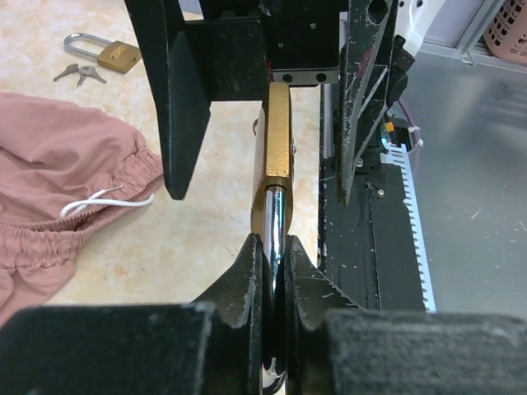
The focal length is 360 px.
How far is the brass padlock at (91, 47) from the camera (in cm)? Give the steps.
True span ≈ 12.5 cm
Endpoints: (64, 39), (137, 62)
Span in pixels = sqrt((137 - 64)^2 + (62 - 39)^2) = 77 px
Depth = focal length * true span / span in pixels = 360 * 12.5 / 77 = 58.4 cm
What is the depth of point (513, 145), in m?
0.586
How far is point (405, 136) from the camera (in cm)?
55.2
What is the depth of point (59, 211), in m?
0.366
